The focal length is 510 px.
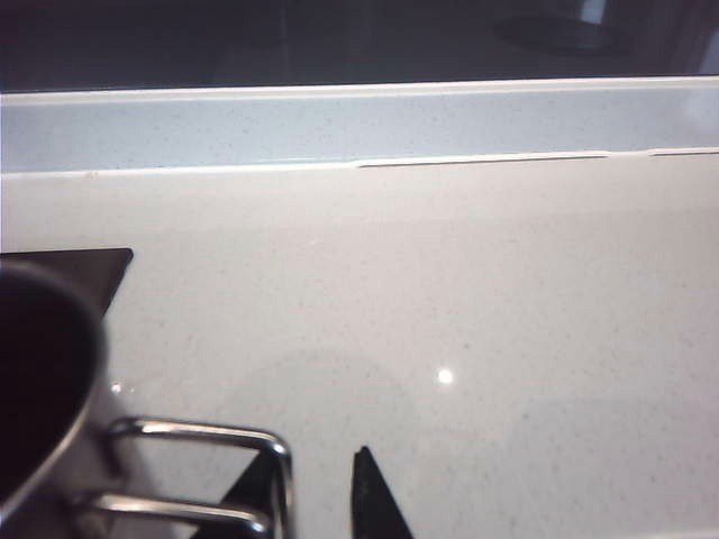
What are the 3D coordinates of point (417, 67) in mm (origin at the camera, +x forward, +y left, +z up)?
(371, -37, 145)

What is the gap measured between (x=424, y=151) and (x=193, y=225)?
174mm

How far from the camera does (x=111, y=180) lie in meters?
0.364

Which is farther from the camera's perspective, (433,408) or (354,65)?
(354,65)

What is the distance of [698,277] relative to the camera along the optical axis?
27.4 centimetres

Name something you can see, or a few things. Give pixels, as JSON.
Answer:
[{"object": "wire handle", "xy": [280, 473]}]

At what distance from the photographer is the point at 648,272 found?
0.278 metres

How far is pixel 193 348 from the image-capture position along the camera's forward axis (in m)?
0.231

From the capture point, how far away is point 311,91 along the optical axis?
357 mm

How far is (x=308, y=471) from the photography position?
0.600ft

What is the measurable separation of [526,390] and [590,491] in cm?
4.5

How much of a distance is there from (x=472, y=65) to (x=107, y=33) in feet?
0.825

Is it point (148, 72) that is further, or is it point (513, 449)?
point (148, 72)

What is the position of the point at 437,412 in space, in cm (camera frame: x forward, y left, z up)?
(20.3, -2.8, -5.7)

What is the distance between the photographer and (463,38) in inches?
14.23

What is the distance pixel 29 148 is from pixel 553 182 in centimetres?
36.8

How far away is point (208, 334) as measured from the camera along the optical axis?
0.783ft

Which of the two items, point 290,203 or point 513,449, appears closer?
point 513,449
